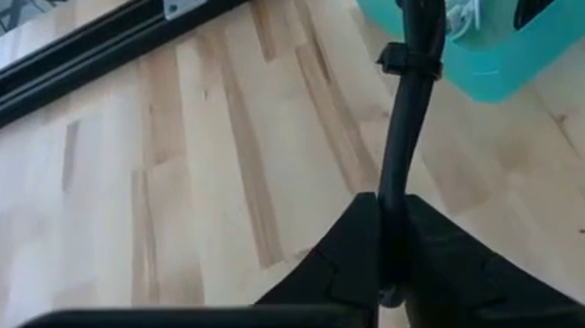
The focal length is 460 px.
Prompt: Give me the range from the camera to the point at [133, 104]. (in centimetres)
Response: 46.4 centimetres

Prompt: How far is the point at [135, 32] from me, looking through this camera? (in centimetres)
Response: 49.6 centimetres

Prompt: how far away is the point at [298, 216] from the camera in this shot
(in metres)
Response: 0.328 metres

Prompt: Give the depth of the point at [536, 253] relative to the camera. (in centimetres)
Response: 25.0 centimetres

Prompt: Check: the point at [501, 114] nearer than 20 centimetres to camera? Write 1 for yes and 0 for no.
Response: 0

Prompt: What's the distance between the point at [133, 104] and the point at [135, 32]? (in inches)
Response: 3.5 inches

